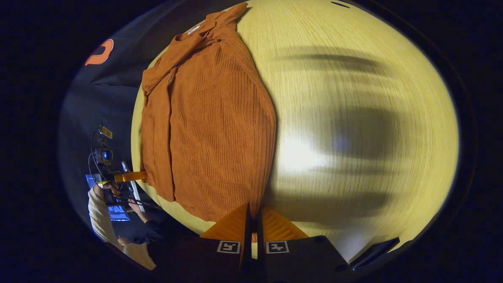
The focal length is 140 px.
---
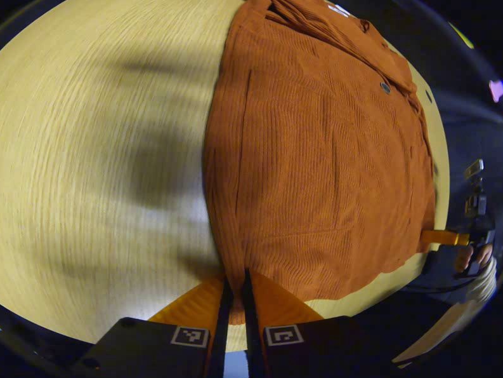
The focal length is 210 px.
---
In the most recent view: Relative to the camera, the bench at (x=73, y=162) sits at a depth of 9.1 cm.
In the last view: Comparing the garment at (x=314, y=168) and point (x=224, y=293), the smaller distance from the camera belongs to point (x=224, y=293).
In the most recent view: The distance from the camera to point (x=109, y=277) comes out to 10.3 cm.
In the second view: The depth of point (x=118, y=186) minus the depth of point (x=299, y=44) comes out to -3.7 cm.
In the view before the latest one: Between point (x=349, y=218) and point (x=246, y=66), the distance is 22.2 cm.
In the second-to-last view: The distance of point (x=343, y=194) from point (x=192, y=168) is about 19.7 cm.
